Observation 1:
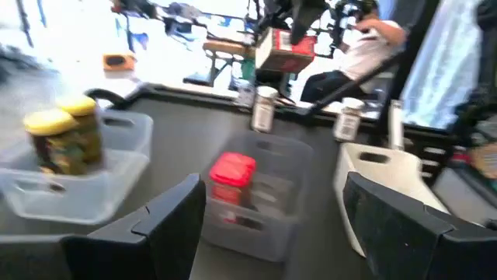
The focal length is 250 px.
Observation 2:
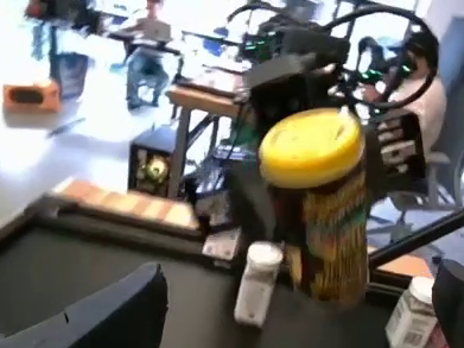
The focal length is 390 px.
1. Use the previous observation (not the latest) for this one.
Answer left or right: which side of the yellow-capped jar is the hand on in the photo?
Right.
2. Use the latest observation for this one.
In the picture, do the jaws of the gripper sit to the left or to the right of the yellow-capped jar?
Left.
